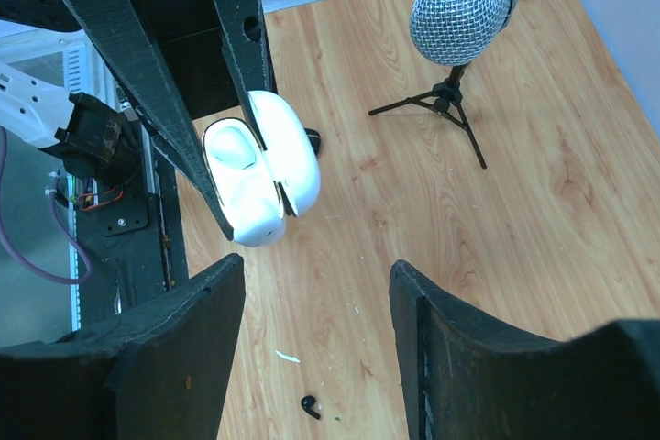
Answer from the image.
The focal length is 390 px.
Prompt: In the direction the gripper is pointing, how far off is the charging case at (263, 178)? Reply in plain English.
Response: Roughly 2.7 cm.

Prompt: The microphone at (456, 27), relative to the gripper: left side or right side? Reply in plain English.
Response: right

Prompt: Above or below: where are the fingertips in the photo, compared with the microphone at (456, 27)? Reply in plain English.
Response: In the photo, the fingertips are below the microphone at (456, 27).

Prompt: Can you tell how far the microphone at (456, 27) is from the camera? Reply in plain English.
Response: Looks like 18.0 cm.

